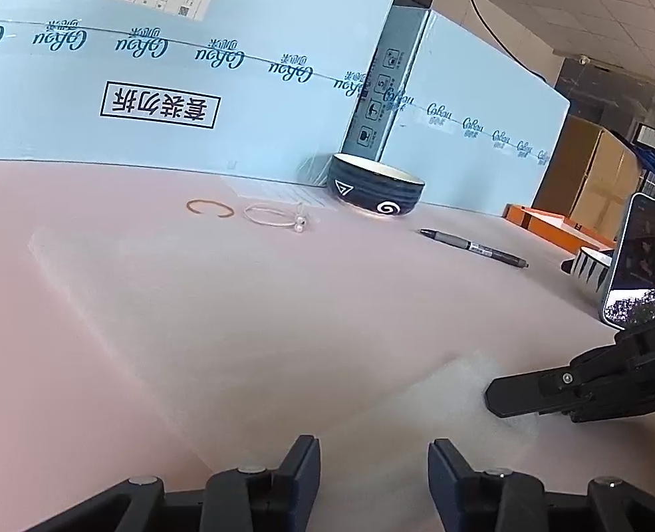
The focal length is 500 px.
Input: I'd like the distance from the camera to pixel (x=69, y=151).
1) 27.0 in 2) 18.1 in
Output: 2
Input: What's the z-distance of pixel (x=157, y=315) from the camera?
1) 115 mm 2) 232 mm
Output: 2
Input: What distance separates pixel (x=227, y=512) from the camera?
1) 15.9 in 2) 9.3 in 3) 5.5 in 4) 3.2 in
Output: 4
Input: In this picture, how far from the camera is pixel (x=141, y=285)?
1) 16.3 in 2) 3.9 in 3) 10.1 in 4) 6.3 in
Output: 3
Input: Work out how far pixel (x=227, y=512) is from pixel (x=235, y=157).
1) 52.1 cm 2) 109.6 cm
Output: 1
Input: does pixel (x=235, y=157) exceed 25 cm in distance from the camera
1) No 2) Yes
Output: 2
